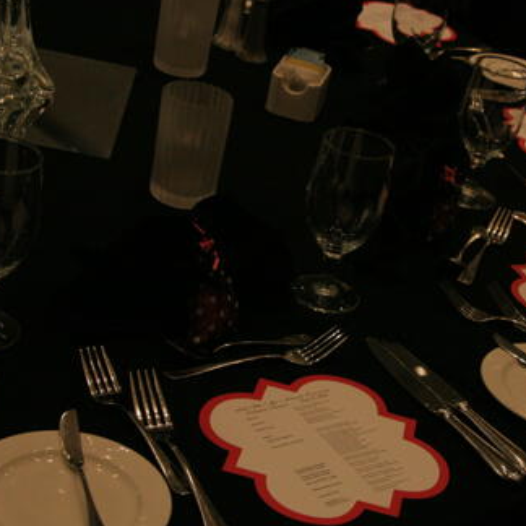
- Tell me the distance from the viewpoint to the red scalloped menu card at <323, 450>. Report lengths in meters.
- about 1.263 meters
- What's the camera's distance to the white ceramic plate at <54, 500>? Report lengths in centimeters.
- about 114.2 centimeters
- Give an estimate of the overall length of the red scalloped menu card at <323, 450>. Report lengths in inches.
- about 8.0 inches
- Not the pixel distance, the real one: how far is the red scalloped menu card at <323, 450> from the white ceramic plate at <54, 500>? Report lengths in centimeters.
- about 22.6 centimeters
